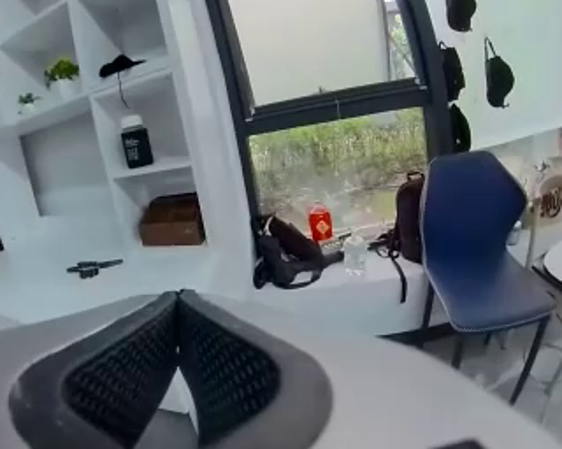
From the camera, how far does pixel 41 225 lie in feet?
3.009

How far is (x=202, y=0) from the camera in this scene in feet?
2.663

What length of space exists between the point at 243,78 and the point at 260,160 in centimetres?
39.9

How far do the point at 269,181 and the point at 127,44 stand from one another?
34.82 inches

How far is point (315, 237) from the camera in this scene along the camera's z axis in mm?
1352

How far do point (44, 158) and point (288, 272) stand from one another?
4.022 ft

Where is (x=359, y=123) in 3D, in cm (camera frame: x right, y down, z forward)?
(37.9, -44.4, 121.5)

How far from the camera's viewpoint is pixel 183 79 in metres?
0.532

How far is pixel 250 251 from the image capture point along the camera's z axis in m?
1.148

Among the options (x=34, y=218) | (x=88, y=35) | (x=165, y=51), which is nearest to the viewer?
(x=88, y=35)

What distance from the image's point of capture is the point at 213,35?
90.7 cm

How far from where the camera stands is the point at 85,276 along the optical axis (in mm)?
582

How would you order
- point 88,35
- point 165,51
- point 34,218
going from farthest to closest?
point 34,218 → point 165,51 → point 88,35

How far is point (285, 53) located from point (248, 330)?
129.7cm

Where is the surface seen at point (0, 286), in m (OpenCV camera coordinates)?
(-0.770, 0.244, 0.502)

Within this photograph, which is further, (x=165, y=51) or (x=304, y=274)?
(x=304, y=274)

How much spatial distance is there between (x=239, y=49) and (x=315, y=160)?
636 mm

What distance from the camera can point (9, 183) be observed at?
0.744 m

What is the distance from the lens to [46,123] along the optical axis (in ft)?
2.379

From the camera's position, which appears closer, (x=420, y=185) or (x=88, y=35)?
(x=88, y=35)

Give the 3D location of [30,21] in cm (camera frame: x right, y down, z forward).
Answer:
(-73.1, -61.1, 40.5)

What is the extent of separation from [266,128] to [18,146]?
3.884 feet

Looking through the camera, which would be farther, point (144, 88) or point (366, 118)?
point (366, 118)
